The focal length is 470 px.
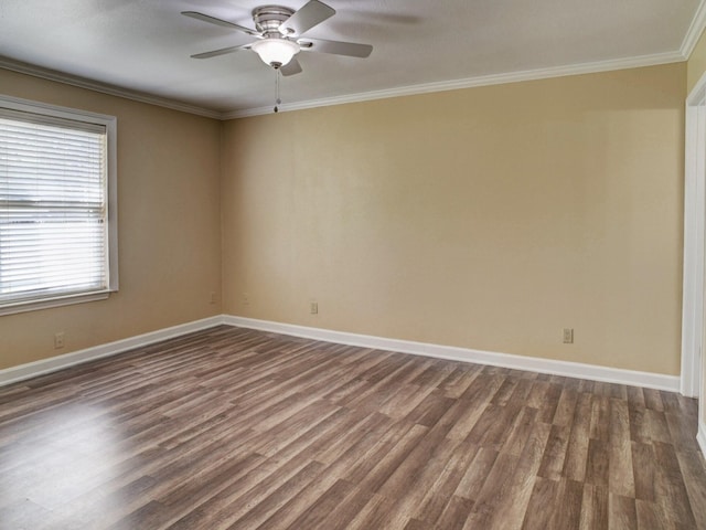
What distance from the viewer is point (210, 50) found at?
3484 millimetres

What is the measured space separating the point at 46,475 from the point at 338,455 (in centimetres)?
151

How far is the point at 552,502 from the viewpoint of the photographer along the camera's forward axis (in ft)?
7.31

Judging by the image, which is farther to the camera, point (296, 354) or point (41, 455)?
point (296, 354)

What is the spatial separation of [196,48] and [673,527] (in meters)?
3.93

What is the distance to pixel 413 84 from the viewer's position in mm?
4426

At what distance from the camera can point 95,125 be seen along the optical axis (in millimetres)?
4336

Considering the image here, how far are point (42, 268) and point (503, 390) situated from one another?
393 centimetres

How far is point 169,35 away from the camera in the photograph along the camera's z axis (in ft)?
10.4

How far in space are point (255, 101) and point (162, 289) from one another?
2.26m

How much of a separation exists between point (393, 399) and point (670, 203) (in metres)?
2.55

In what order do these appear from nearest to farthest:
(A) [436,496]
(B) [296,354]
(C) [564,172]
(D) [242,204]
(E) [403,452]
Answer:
(A) [436,496] < (E) [403,452] < (C) [564,172] < (B) [296,354] < (D) [242,204]

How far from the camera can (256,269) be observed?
18.5 feet

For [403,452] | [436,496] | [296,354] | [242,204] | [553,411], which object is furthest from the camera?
[242,204]

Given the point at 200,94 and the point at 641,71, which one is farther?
the point at 200,94

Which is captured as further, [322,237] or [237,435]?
[322,237]

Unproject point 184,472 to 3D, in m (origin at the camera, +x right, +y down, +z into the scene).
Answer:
(-0.88, 1.08, 2.48)

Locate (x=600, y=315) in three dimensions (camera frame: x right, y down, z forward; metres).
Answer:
(2.01, 0.41, 3.86)

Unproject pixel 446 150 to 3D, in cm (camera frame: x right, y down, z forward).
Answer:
(86, -106, 440)

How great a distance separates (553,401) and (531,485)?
1.23m

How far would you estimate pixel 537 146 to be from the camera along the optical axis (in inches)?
158

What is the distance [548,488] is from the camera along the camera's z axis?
235 cm

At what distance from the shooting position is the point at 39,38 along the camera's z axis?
3209 mm
